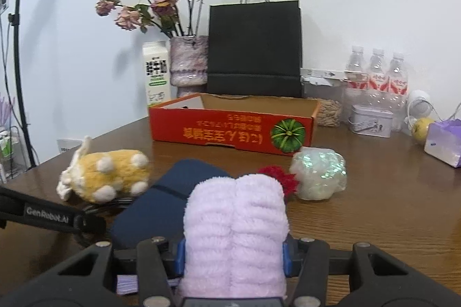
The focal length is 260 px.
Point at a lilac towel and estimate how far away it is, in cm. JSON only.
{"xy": [235, 220], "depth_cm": 10.9}
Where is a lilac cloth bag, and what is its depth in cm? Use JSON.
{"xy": [451, 142], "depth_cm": 37.9}
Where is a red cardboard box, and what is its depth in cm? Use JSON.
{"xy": [277, 125], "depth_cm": 41.3}
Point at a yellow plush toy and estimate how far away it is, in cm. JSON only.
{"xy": [98, 177], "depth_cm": 23.2}
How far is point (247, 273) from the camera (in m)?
0.095
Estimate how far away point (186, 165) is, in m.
0.271
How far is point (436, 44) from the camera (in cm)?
50.3
